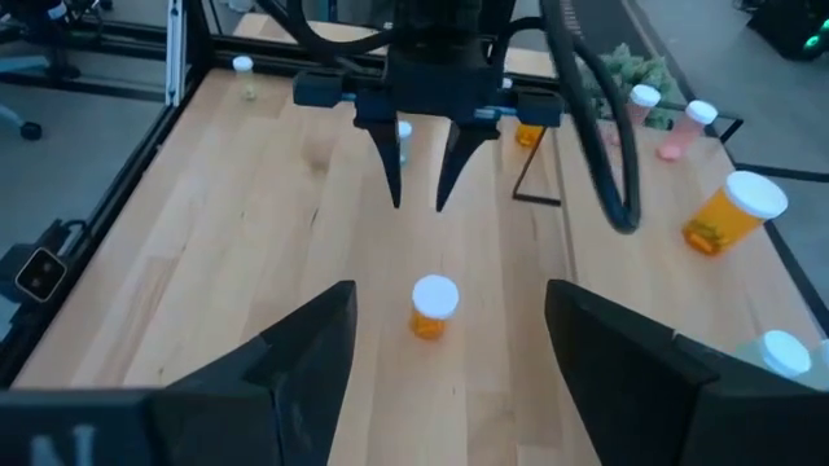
Question: Left or right of the gripper: the pink-capped bottle located at column 701, row 111?
Answer: right

Question: Is the white cap located at column 755, row 194 left or right of the gripper, and by how much, in centimetres? Just the number. Positive means right.
Answer: 26.9

Question: Tell me the gap between the fingertips and the small orange bottle located at column 435, row 297. Give it in centimetres. Just the number.
Answer: 30.4

Question: how far forward must the claw go to be level with the pink-capped bottle located at column 701, row 111
Give it in centimetres. Just the number.
Answer: 33.0

Question: How far forward along the tool axis does the white cap located at column 755, row 194 sit relative to the gripper's fingertips, in centimetres? Just the number.
Answer: 23.1

